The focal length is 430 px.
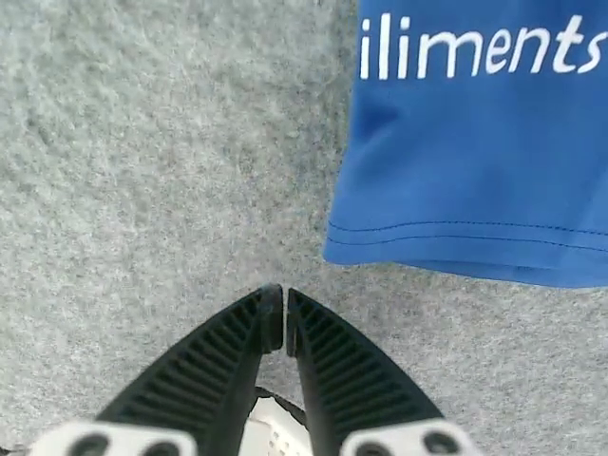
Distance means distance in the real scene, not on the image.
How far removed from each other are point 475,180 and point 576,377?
0.17 meters

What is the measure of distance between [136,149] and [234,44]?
0.07 m

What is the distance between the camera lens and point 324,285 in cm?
22.9

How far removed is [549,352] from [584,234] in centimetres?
10.8

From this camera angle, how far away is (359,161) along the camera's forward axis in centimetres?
15.9

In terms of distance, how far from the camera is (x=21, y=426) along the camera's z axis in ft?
0.95

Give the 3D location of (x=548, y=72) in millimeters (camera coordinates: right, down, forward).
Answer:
(79, -52, 144)

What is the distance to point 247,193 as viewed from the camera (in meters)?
0.21

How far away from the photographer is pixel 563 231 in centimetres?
16.9

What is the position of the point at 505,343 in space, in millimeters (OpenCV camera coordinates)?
(109, 65, 244)

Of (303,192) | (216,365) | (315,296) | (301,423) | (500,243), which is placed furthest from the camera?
(301,423)

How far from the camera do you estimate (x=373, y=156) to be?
0.15m

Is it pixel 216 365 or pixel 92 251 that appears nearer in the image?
pixel 216 365

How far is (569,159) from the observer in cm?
15.7

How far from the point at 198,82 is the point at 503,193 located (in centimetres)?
13.3

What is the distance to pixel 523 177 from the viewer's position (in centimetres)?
16.2

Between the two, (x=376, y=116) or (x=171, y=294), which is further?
(x=171, y=294)

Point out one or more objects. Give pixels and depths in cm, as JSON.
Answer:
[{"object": "blue shirt", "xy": [475, 171], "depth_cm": 16.0}]
